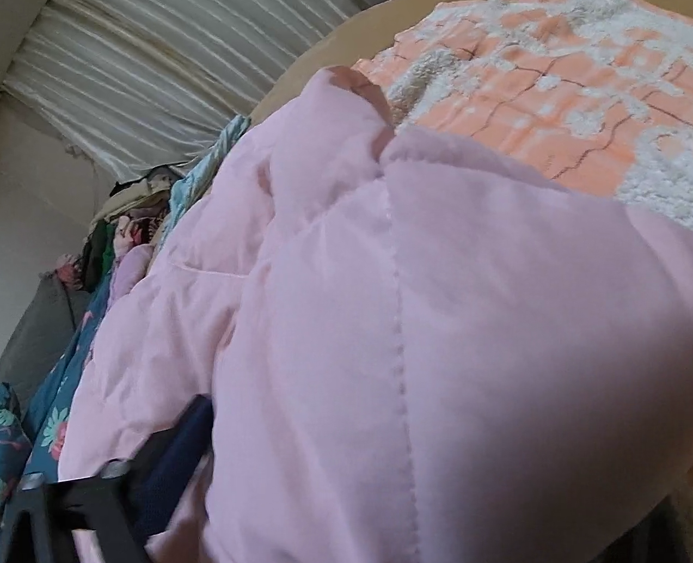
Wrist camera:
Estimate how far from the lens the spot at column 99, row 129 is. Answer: ~1843 millimeters
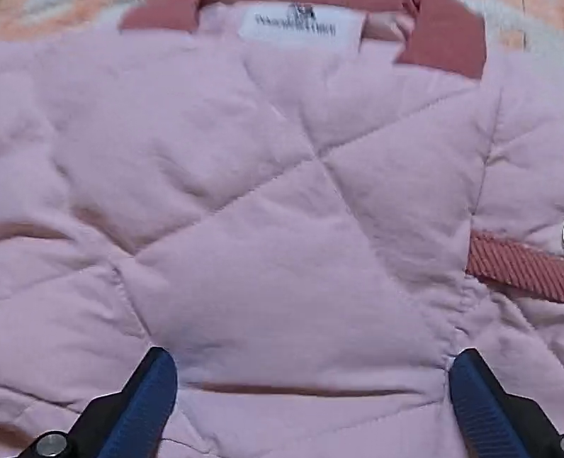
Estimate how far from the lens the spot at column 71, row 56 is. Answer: ~166 millimeters
